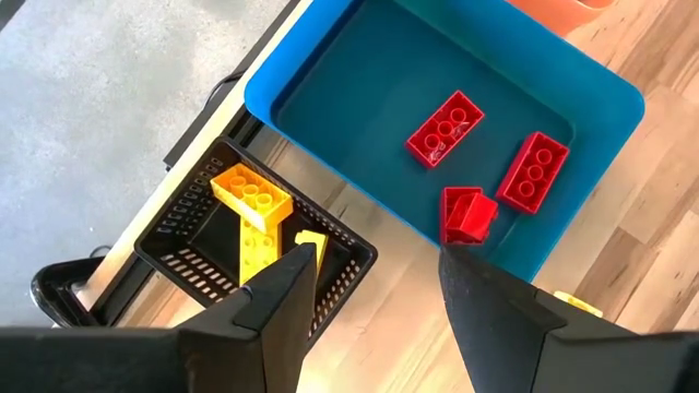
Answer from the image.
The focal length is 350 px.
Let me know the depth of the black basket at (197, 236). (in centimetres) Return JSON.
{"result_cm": 31.8}
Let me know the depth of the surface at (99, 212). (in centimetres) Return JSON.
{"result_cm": 118.8}
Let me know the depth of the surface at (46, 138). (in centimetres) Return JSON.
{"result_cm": 121.5}
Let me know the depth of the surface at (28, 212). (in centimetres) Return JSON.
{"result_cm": 119.3}
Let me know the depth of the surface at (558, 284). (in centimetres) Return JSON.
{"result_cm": 31.8}
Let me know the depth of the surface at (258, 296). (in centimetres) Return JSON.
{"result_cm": 7.1}
